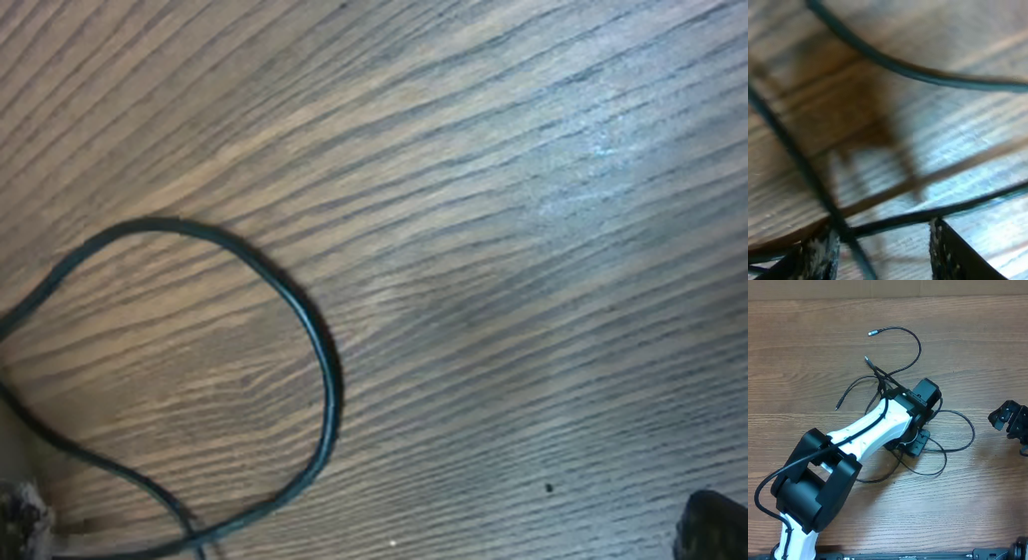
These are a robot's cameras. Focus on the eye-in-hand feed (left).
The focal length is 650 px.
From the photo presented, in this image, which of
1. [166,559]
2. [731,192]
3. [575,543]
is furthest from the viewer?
[166,559]

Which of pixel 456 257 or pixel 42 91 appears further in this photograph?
pixel 42 91

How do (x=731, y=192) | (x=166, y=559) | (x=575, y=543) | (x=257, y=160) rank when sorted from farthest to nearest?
(x=166, y=559)
(x=257, y=160)
(x=575, y=543)
(x=731, y=192)

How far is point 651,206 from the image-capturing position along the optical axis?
0.17 m

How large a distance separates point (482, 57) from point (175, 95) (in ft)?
0.35

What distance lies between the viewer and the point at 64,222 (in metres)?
0.25

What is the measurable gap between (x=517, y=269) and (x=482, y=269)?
0.01 meters

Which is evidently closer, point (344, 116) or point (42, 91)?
point (344, 116)

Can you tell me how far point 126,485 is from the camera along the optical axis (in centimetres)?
25.9

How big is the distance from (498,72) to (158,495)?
0.20m

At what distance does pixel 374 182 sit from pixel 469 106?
0.04 metres

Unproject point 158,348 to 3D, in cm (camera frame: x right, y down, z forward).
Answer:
(-8.0, 2.5, 24.0)

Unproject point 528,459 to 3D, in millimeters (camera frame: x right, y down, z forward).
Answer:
(45, 53, 191)

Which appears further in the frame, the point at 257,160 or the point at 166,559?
the point at 166,559

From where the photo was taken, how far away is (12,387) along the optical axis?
10.90 inches

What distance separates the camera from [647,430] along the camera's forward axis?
0.580ft

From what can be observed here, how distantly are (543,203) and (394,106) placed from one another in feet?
0.17

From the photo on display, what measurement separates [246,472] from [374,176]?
11.8 centimetres

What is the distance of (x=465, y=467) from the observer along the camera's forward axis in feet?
0.66

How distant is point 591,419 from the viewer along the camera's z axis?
18.2cm

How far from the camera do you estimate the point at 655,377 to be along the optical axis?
0.570ft

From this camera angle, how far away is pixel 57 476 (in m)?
0.28

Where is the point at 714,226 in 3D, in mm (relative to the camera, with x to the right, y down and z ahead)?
(85, -13, 162)
